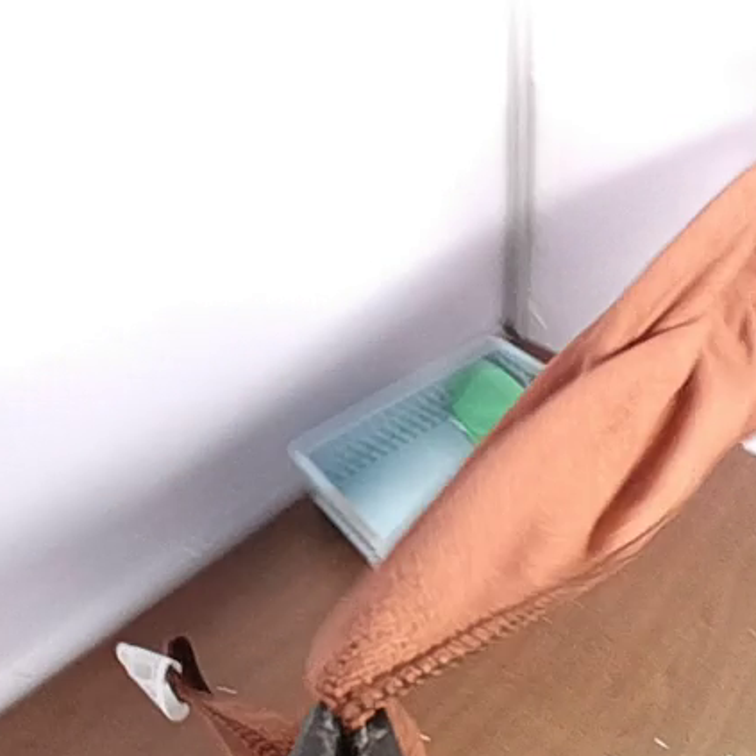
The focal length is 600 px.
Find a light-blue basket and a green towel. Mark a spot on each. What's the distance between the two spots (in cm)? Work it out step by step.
Light-blue basket: at (378, 463), depth ≈ 68.0 cm
Green towel: at (485, 390), depth ≈ 66.8 cm
Gap in the image plane ≈ 14.7 cm
Depth gap = 68.0 - 66.8 = 1.2 cm
Distance = sqrt(gap in the image plane^2 + depth gap^2) = sqrt(14.7^2 + 1.2^2) = 14.7 cm
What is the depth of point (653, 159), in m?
0.587
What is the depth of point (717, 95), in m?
0.483
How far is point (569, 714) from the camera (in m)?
0.446
